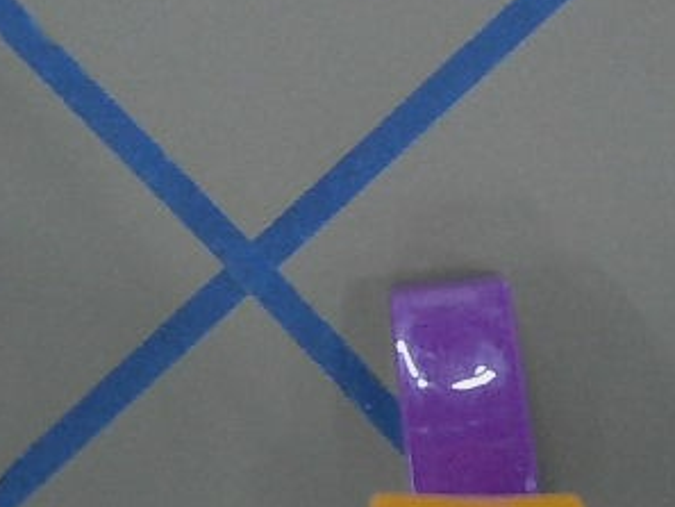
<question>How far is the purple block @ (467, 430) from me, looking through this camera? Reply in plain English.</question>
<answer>25.5 centimetres.</answer>
